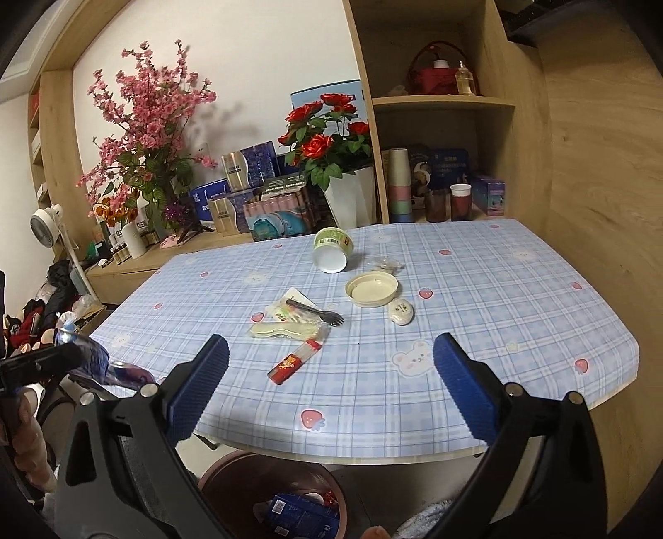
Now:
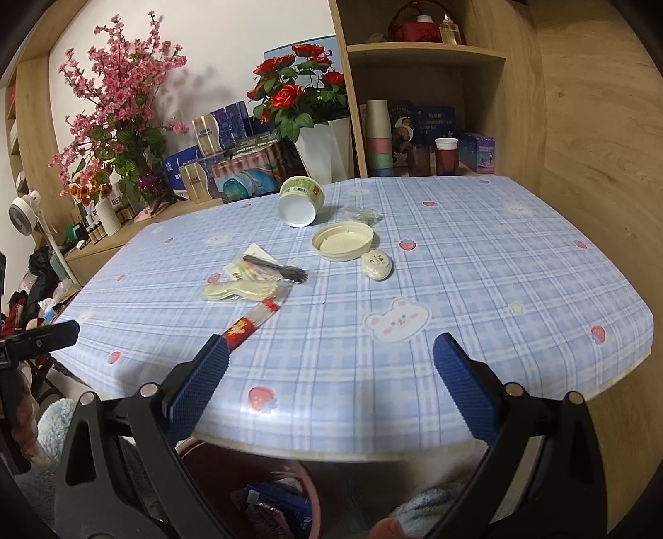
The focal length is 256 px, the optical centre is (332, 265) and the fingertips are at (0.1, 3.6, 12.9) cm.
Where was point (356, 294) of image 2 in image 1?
[384, 336]
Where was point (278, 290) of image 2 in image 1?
[320, 332]
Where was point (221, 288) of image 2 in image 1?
[268, 327]
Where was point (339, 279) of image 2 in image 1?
[370, 323]
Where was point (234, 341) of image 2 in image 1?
[285, 373]
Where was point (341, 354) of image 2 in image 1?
[374, 385]
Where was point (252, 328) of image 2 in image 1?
[299, 364]
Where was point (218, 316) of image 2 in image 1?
[267, 351]
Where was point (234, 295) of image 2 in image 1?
[280, 334]
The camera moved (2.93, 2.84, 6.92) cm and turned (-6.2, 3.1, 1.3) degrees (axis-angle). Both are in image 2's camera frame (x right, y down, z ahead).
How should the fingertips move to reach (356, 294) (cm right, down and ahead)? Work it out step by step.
In image 1: (384, 336)
Lens distortion: too large to triangulate
Estimated depth: about 29.2 cm
Right of the camera = (x - centre x) * depth / focal length = (356 - 332) * 29.2 / 256 = 2.7 cm
Down from the camera = (y - centre y) * depth / focal length = (294 - 265) * 29.2 / 256 = 3.3 cm
From the fingertips = (right, down, depth) - fingertips = (2.7, 3.3, 29.2) - (0.1, 3.6, 12.9) = (2.6, -0.3, 16.3) cm
Is that point where the fingertips would close? no
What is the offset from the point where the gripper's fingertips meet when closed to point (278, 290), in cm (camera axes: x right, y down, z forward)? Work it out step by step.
In image 1: (320, 332)
Lens distortion: small
Corrected for the turn = (320, 332) rotated by (6.2, -3.1, -1.3) degrees = (308, 304)
Parallax in x = 308 - 278 = 30 px
Pixels from centre = 308 - 332 = -24 px
Depth = (focal length * move right - pixels from centre * move ahead) / parallax = (256 * 2.93 - (-24) * 6.92) / 30 = (750.08 - (-166.08)) / 30 = 916.16 / 30 = 30.5 cm
Right of the camera = (x - centre x) * depth / focal length = (278 - 332) * 30.5 / 256 = -6.4 cm
Down from the camera = (y - centre y) * depth / focal length = (290 - 265) * 30.5 / 256 = 3.0 cm
From the fingertips = (right, down, depth) - fingertips = (-6.4, 3.0, 30.5) - (0.1, 3.6, 12.9) = (-6.5, -0.6, 17.6) cm
Is that point where the fingertips would close? no
